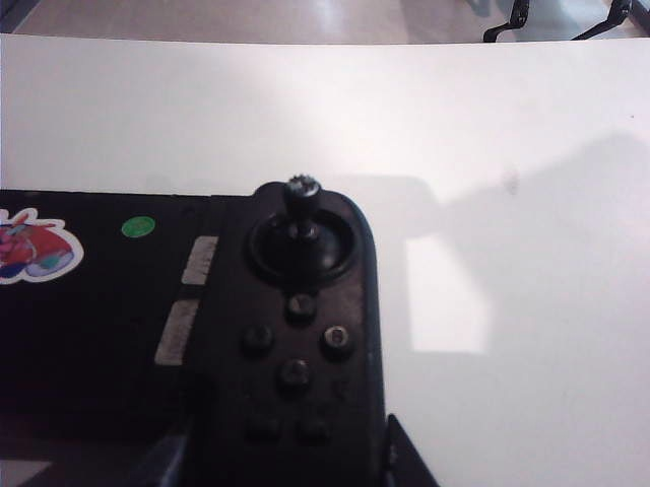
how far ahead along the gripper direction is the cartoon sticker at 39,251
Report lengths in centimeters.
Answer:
The axial distance from the jaws to the cartoon sticker at 39,251 is 5.4cm.
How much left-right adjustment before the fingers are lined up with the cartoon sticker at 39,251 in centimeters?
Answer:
The left/right gap between the gripper fingers and the cartoon sticker at 39,251 measures 8.0cm to the left.
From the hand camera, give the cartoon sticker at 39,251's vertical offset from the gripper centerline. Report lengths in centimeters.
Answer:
For the arm to point straight at the cartoon sticker at 39,251, its up/down shift in the gripper's own frame is 0.6cm up.
